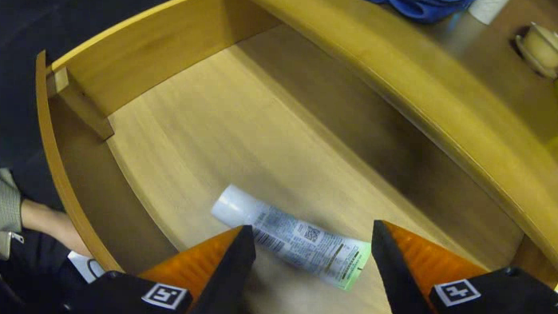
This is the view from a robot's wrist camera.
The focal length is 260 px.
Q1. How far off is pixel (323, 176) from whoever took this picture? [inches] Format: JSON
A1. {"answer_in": 10.1}

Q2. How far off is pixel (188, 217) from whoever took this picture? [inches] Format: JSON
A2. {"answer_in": 8.9}

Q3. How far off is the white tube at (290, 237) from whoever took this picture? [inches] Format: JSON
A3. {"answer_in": 8.6}

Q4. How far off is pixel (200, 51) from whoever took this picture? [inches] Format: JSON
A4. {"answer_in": 11.5}

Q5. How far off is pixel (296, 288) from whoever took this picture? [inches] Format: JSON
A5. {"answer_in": 8.1}

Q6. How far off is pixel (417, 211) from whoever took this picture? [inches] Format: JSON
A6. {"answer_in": 9.6}

